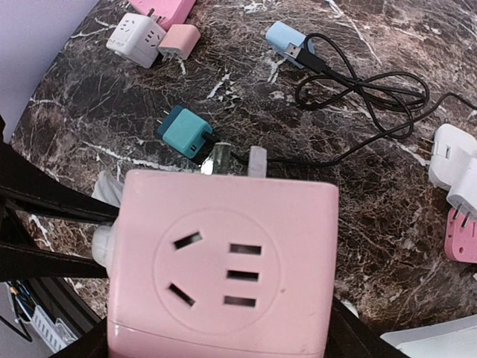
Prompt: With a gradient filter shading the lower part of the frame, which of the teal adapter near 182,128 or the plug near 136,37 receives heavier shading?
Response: the teal adapter

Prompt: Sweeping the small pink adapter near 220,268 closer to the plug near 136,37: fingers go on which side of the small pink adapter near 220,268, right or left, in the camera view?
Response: right

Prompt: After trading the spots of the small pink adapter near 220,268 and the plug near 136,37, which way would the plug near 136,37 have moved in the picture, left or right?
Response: right

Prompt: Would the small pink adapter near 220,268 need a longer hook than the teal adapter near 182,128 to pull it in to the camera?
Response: no

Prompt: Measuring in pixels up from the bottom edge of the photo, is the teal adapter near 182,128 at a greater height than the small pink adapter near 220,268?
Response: yes

